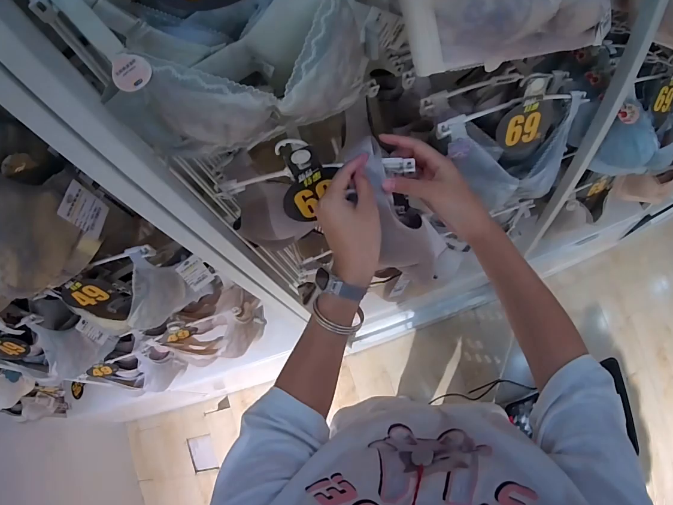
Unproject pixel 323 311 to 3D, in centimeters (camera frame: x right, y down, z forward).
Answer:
(-1.4, 6.7, 41.4)

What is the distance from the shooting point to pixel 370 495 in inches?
10.54

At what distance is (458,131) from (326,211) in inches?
8.34

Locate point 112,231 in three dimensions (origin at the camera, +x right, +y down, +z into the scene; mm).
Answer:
(-919, -107, 1312)

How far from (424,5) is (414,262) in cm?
35.6

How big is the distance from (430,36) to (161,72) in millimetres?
252

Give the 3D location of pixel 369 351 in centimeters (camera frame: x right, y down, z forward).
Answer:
(13.6, 40.4, 147.2)

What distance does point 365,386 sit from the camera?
4.680 ft

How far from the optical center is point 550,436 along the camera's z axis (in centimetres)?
29.4

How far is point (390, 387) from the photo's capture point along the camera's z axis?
56.20 inches

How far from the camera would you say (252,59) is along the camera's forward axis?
335 mm

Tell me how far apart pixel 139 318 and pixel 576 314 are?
1.633 meters

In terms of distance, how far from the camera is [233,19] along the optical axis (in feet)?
1.080

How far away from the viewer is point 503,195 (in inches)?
20.48

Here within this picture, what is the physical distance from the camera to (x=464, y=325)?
143.5 cm

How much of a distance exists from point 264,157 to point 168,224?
0.175 metres

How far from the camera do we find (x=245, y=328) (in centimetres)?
84.8
